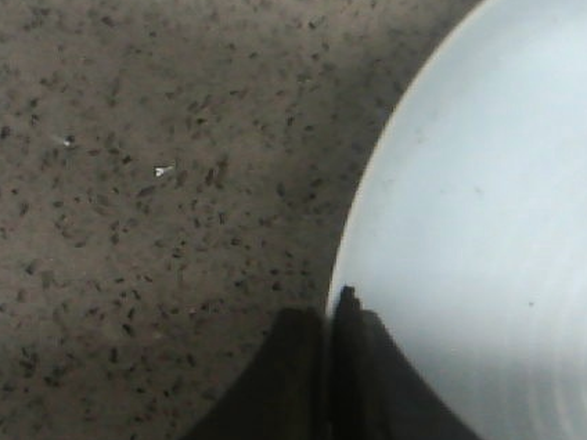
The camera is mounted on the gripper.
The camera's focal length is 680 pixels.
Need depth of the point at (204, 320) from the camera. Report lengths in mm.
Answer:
162mm.
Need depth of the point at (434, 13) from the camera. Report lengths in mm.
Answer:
178mm.
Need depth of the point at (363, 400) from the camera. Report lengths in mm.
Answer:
90mm.
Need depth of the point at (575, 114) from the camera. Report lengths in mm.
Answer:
167mm.
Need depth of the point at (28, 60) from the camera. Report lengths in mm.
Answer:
165mm.
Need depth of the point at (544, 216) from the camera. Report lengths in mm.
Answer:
164mm.
